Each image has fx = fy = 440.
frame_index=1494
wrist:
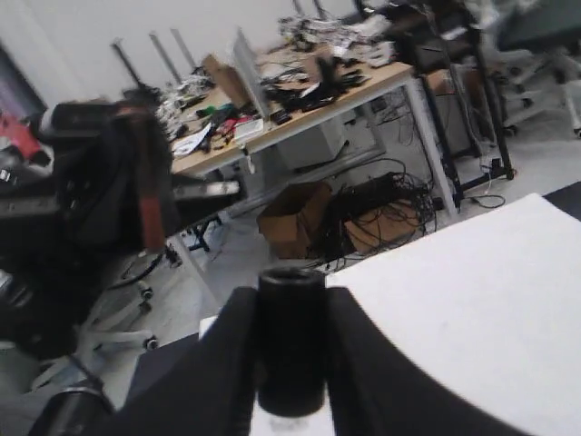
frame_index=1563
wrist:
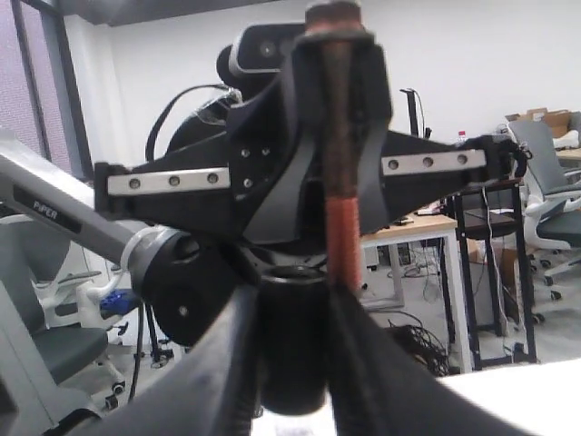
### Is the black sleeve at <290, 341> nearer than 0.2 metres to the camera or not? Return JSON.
{"estimate": true}

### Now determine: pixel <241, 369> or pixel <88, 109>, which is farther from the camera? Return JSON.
{"estimate": "pixel <88, 109>"}

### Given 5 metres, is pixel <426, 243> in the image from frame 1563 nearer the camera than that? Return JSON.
{"estimate": true}

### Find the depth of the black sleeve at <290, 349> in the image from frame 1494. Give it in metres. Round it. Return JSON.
{"estimate_m": 0.1}

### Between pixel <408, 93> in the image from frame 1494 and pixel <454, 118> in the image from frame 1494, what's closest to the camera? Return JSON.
{"estimate": "pixel <408, 93> in the image from frame 1494"}

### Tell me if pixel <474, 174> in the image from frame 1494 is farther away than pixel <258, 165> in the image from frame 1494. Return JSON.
{"estimate": false}

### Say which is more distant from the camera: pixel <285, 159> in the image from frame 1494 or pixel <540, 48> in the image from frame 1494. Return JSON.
{"estimate": "pixel <285, 159> in the image from frame 1494"}

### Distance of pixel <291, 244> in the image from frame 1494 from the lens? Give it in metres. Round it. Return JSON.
{"estimate_m": 2.2}

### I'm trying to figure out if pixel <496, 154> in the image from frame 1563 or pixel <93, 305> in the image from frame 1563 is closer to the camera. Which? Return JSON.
{"estimate": "pixel <496, 154> in the image from frame 1563"}

